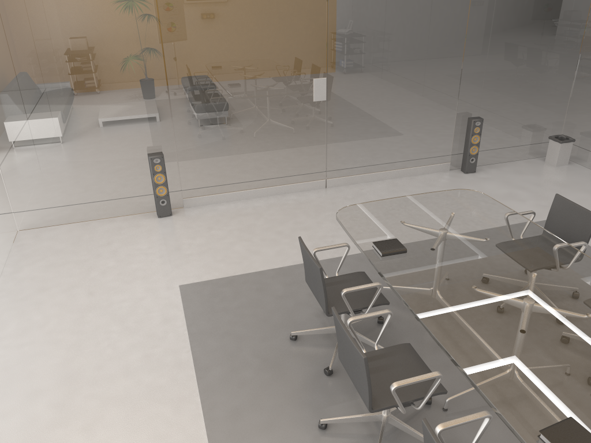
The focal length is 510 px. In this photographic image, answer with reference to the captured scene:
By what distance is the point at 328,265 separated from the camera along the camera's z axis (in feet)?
15.2

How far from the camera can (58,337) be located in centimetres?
382

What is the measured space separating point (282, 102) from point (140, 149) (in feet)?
5.25

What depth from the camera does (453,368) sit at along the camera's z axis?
345cm

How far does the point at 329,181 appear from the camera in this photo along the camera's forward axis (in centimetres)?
620

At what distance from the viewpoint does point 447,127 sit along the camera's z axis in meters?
6.38

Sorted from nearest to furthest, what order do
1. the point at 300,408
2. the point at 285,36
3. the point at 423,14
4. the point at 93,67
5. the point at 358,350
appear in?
the point at 358,350 < the point at 300,408 < the point at 93,67 < the point at 285,36 < the point at 423,14

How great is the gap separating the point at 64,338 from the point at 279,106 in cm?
319

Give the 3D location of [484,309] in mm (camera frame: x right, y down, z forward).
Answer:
(1051, 490, 2847)

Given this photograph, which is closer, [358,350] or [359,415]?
[358,350]

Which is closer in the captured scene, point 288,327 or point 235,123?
point 288,327

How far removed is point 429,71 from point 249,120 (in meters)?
2.19

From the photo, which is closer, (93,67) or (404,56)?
(93,67)

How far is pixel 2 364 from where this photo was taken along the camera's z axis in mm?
3572

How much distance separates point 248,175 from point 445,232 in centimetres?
279

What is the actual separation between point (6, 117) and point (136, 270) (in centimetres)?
196

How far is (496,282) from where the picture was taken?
10.1ft

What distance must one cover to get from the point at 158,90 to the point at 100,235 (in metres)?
1.59

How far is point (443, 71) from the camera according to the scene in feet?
19.8

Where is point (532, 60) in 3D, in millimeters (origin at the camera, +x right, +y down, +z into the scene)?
(2940, -1990, 6335)

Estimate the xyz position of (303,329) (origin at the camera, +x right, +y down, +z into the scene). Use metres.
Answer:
(0.06, 0.81, 3.85)

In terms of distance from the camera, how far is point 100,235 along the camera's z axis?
17.2ft

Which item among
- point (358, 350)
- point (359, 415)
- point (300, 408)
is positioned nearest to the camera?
point (358, 350)
